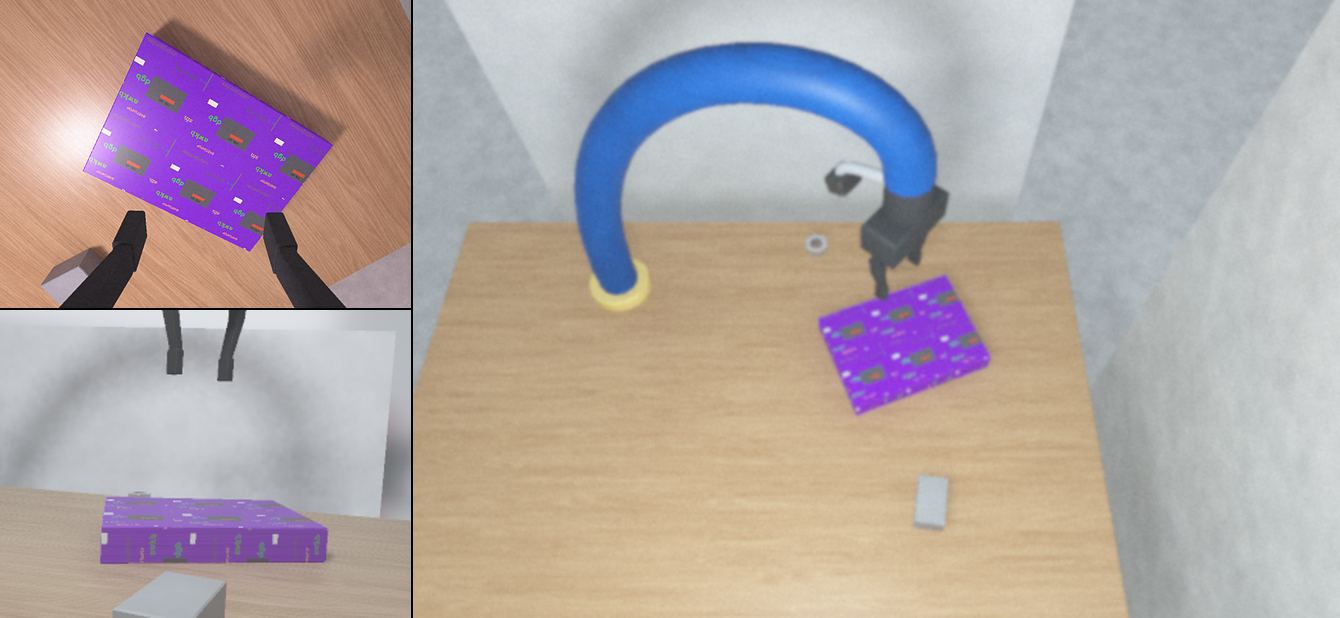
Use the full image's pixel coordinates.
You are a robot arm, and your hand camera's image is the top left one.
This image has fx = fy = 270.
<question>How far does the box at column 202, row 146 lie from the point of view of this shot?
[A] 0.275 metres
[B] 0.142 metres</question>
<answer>A</answer>
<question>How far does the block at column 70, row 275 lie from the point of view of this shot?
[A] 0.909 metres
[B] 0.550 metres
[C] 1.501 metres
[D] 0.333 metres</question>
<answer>D</answer>
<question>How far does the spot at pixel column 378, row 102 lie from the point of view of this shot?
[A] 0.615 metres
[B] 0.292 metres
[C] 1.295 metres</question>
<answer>B</answer>
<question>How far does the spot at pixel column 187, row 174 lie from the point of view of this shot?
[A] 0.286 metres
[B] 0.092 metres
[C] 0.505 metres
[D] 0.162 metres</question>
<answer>A</answer>
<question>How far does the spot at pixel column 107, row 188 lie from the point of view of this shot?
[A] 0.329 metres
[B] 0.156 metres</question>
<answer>A</answer>
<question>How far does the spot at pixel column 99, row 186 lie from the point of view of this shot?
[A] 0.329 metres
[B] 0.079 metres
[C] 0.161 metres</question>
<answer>A</answer>
